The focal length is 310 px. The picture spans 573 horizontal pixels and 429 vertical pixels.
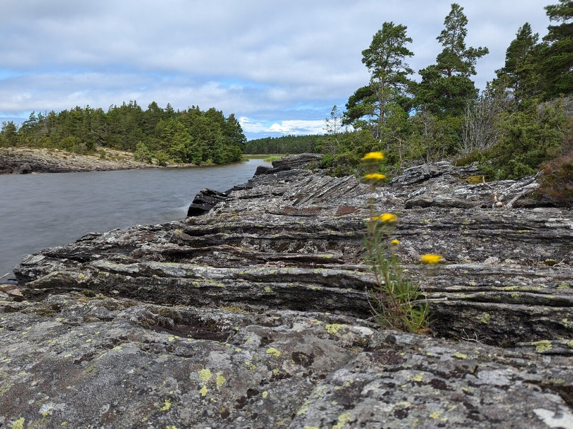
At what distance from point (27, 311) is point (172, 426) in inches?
211

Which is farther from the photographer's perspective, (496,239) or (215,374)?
(496,239)

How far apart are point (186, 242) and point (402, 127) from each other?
3196 cm

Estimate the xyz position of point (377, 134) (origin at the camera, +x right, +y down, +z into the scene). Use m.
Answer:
(9.69, -8.50, 33.41)

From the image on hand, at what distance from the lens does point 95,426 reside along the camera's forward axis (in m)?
3.26

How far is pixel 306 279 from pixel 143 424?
357cm

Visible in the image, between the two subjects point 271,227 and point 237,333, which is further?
point 271,227

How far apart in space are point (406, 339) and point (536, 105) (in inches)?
963

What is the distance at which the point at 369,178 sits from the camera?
11.5 feet

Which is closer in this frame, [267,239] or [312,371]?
[312,371]

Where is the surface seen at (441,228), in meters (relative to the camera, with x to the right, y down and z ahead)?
(3.79, 0.34, 7.69)

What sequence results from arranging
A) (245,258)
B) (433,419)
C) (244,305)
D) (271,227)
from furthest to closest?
(271,227) → (245,258) → (244,305) → (433,419)

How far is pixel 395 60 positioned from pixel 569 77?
22233 mm

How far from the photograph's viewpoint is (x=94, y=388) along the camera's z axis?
3.63 metres

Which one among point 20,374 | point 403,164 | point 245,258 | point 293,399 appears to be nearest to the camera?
point 293,399

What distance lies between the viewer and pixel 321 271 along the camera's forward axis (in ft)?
19.7

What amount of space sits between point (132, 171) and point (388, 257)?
76.4m

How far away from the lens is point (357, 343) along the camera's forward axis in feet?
13.7

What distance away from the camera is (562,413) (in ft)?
7.26

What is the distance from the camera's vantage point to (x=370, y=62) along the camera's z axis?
47969 millimetres

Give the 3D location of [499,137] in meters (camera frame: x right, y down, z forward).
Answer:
(17.26, -6.25, 25.42)

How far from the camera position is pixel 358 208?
1078cm

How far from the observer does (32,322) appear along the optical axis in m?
5.82
